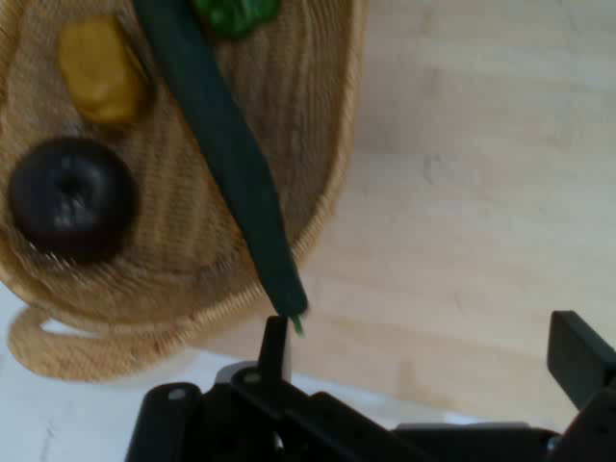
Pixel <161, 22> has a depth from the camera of 40.6 cm.
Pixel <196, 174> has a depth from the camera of 43.8 cm.
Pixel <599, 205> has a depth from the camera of 38.8 cm.
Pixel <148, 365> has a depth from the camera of 37.5 cm.
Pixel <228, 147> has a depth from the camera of 37.1 cm.
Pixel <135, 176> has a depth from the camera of 44.5 cm.
